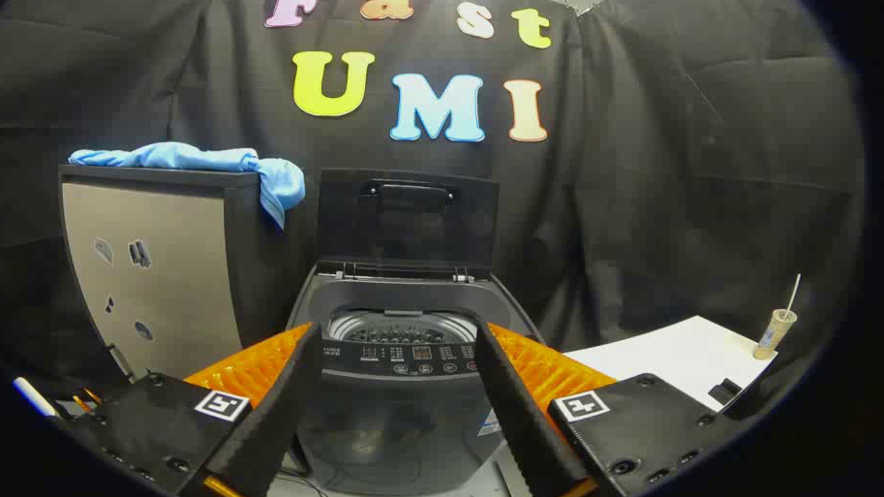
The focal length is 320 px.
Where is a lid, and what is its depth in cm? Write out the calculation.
Pixel: (401, 220)
Opposite edges: (319, 213), (495, 226)
Size in pixels = √((495 - 319)² + (226 - 213)²) = 176 px
Physical size ≈ 35.2 cm
Distance = focal length × physical size / size in pixels = 320 × 35.2 / 176 = 64.0 cm
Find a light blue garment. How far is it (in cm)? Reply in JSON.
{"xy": [168, 154], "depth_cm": 33.6}
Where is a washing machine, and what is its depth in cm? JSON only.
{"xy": [401, 295], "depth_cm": 59.2}
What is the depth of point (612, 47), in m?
0.92
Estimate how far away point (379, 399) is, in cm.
27.3
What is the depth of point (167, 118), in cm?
91.0
